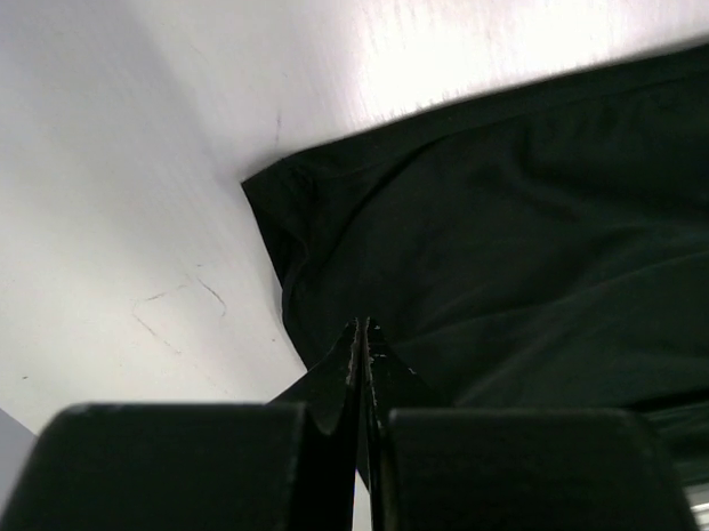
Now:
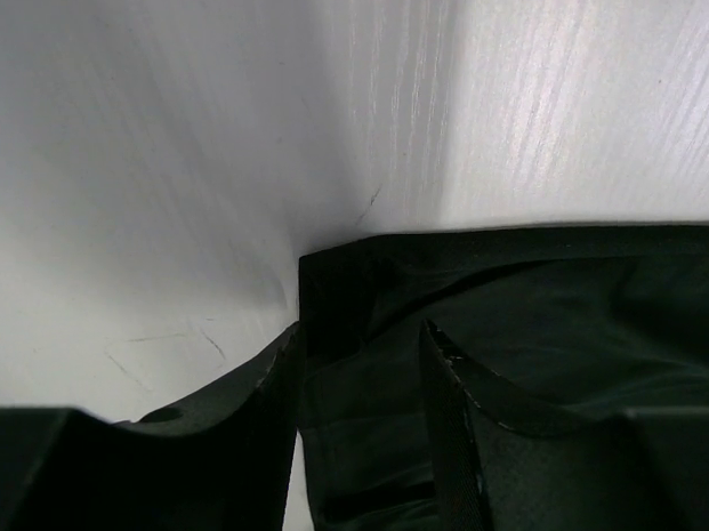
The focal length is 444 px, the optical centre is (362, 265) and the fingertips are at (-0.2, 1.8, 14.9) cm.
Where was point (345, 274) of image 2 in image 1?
[282, 192]
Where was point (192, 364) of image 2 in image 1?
[201, 315]
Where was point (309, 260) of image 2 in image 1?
[251, 186]
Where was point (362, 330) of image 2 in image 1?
[320, 248]
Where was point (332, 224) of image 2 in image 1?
[257, 149]
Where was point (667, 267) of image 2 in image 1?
[561, 121]
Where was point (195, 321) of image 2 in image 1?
[190, 270]
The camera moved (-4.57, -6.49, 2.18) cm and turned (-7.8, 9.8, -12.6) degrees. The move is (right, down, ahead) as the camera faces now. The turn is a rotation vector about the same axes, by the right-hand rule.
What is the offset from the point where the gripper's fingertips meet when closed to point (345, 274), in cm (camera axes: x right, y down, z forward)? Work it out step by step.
In image 1: (282, 192)
Lens distortion: small
Corrected for the turn = (282, 192) rotated by (7.8, -9.8, 12.6) degrees = (223, 98)
Shift in y = 98 - 274 = -176 px
Pixels from centre = 98 - 265 = -167 px
Depth = (focal length * move down - pixels from centre * move ahead) / shift = (444 * (-6.49) - (-167) * 2.18) / (-176) = (-2881.56 - (-364.06)) / (-176) = -2517.5 / (-176) = 14.3 cm
Right of the camera = (x - centre x) * depth / focal length = (345 - 362) * 14.3 / 444 = -0.5 cm
Down from the camera = (y - centre y) * depth / focal length = (274 - 265) * 14.3 / 444 = 0.3 cm
Offset = (right, down, depth) - fingertips = (-0.5, 0.3, 14.3) - (-0.2, 1.8, 14.9) = (-0.3, -1.5, -0.6) cm
Between the fingers? maybe
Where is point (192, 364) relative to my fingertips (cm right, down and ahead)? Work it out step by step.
In image 1: (201, 315)
Lens distortion: small
Corrected for the turn = (201, 315) rotated by (7.8, -9.8, 12.6) degrees = (108, 208)
Shift in y = 208 - 364 = -156 px
Pixels from centre = 208 - 265 = -57 px
Depth = (focal length * move down - pixels from centre * move ahead) / shift = (444 * (-6.49) - (-57) * 2.18) / (-156) = (-2881.56 - (-124.26)) / (-156) = -2757.3 / (-156) = 17.7 cm
Right of the camera = (x - centre x) * depth / focal length = (192 - 362) * 17.7 / 444 = -6.8 cm
Down from the camera = (y - centre y) * depth / focal length = (364 - 265) * 17.7 / 444 = 3.9 cm
Offset = (right, down, depth) - fingertips = (-6.8, 3.9, 17.7) - (-0.2, 1.8, 14.9) = (-6.6, 2.1, 2.8) cm
Between the fingers? no
